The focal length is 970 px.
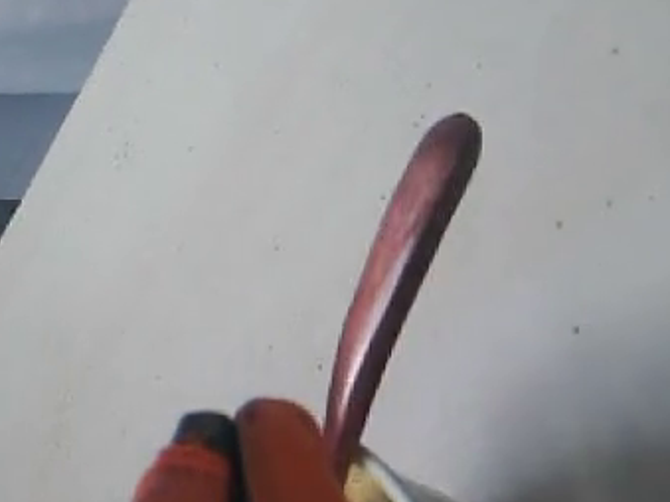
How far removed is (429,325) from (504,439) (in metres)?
0.04

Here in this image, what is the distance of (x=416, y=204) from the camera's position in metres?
0.18

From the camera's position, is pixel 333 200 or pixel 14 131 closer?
pixel 333 200

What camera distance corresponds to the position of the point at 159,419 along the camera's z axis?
420 millimetres

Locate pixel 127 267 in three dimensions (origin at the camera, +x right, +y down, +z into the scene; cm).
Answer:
(-10.3, 0.9, 47.7)

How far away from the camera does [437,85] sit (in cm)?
28.6

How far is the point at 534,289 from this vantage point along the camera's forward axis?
24.4 cm

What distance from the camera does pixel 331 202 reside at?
32.6cm

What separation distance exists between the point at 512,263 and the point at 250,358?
0.448 feet

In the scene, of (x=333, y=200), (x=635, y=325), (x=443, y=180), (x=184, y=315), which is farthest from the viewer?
(x=184, y=315)

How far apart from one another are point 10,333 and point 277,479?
23.12 inches

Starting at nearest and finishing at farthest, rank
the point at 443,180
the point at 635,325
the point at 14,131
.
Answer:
the point at 443,180 < the point at 635,325 < the point at 14,131

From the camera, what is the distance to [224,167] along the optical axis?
0.40m

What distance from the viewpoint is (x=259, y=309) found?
0.36m

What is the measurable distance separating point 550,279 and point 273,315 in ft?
0.43

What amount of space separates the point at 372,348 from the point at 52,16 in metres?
0.59

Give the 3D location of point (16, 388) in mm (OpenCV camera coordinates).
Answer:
(-206, 89, 617)

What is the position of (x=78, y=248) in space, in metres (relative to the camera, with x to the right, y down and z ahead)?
(-0.147, -0.002, 0.547)

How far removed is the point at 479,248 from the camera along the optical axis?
263 millimetres

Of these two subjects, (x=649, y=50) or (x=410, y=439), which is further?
(x=410, y=439)

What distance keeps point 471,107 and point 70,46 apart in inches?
21.64

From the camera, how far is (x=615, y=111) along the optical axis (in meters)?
0.23

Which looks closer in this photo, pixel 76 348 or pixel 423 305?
pixel 423 305
